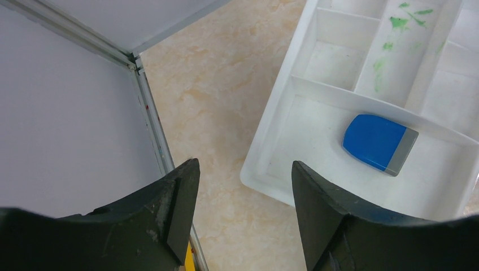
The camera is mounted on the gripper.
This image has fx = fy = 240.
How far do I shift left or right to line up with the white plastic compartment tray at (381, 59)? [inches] Right by 5.3 in.
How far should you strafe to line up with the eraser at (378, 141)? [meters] Right by 0.116 m.
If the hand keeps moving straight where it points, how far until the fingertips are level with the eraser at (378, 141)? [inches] Around 2.0 in.
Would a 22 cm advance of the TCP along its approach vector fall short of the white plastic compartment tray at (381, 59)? No.
